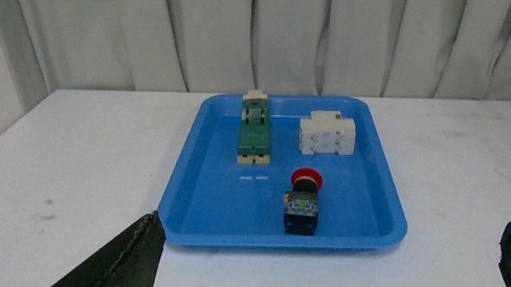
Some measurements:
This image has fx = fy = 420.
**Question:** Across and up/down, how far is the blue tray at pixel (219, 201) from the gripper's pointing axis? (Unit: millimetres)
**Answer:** Left: 90 millimetres; down: 256 millimetres.

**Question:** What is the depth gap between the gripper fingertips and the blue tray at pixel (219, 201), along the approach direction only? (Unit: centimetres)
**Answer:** ~31.4 centimetres.

